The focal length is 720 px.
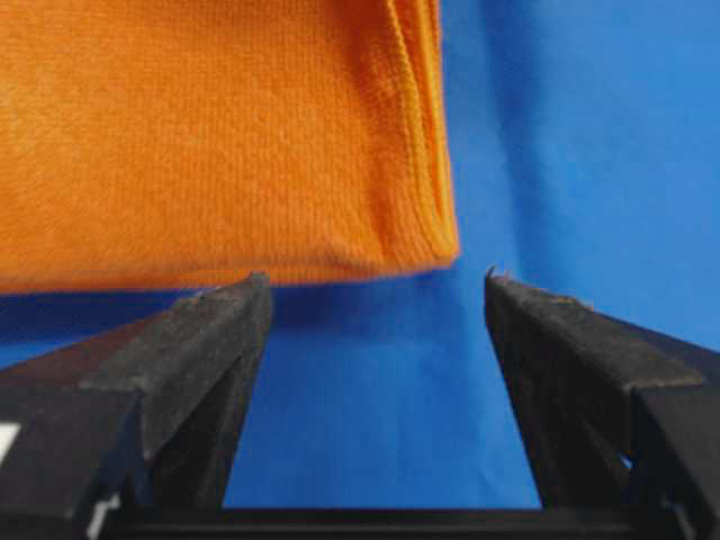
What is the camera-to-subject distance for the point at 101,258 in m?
0.195

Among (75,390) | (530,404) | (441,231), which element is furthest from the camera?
(441,231)

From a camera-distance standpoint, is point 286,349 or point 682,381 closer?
point 682,381

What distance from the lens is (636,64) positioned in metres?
0.230

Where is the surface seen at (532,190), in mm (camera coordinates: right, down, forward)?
(58, -23, 225)

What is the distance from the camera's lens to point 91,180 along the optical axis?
197 mm

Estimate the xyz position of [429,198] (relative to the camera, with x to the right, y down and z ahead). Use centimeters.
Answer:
(2.2, -1.8, 19.6)

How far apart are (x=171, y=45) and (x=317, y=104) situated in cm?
4.6

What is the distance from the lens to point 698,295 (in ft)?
0.725

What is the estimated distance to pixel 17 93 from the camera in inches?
7.93

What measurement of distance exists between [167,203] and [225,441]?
0.087 meters

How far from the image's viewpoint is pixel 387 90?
19.9 cm

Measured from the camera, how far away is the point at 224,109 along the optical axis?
0.664 ft

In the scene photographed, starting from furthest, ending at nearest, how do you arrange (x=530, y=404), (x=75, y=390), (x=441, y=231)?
1. (x=441, y=231)
2. (x=530, y=404)
3. (x=75, y=390)

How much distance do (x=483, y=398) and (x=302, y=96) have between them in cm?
10.4

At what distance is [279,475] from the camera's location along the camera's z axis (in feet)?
0.699

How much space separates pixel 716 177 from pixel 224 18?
16.0 centimetres

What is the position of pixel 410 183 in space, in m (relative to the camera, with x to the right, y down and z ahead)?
(0.017, -0.022, 0.196)

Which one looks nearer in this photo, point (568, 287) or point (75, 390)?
point (75, 390)

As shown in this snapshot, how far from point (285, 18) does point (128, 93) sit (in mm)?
50

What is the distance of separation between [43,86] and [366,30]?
93mm

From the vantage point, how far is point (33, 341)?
0.715 ft

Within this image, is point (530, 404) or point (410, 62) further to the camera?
point (410, 62)
